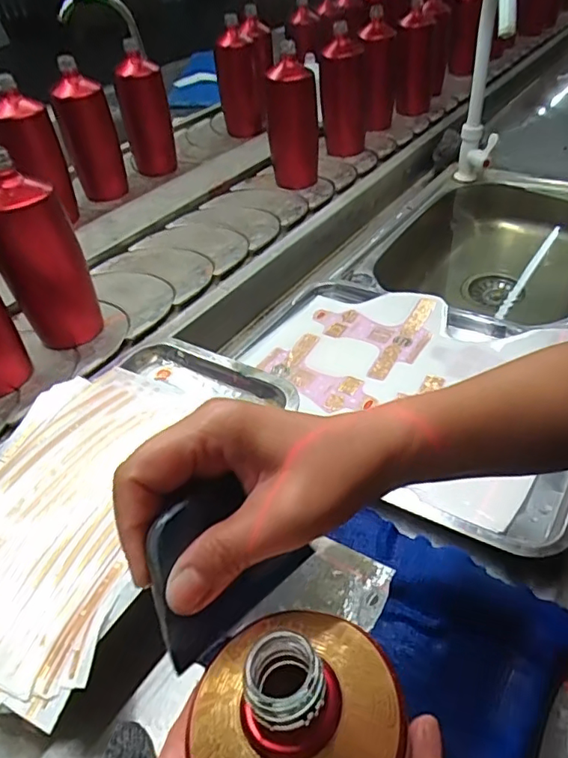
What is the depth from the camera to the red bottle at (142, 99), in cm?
98.2
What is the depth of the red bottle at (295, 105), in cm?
90.4
